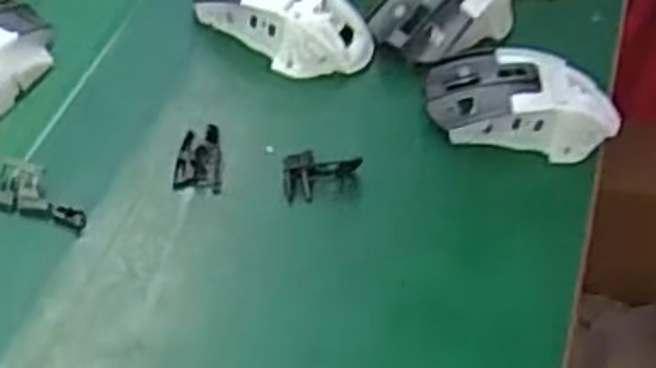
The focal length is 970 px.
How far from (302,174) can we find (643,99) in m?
0.779

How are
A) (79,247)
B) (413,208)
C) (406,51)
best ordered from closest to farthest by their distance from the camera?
(79,247) < (413,208) < (406,51)

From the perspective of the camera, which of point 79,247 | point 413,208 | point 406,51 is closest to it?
point 79,247

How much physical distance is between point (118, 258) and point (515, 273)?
0.204 metres

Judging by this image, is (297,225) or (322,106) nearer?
(297,225)

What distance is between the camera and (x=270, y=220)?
0.515m

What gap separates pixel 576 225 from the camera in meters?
0.536

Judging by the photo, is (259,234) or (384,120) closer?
(259,234)

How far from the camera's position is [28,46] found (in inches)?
21.71

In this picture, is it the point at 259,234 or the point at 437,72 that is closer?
the point at 259,234

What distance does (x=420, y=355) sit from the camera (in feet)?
1.550

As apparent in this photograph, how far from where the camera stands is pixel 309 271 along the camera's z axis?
501mm

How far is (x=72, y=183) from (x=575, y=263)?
26.7 centimetres

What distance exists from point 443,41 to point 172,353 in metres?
0.257

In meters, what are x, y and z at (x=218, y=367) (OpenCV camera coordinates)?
(-0.051, 0.086, 0.454)

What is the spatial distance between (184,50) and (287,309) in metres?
0.183

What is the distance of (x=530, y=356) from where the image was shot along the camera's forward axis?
1.561 feet

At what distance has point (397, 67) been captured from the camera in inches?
23.28

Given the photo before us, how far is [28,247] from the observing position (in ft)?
1.567

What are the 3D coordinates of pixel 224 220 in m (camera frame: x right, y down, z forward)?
(-0.055, 0.019, 0.510)

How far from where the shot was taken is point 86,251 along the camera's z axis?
0.481m

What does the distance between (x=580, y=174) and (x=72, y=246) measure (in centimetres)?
28.6

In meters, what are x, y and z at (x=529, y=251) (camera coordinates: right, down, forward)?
(0.107, 0.036, 0.522)
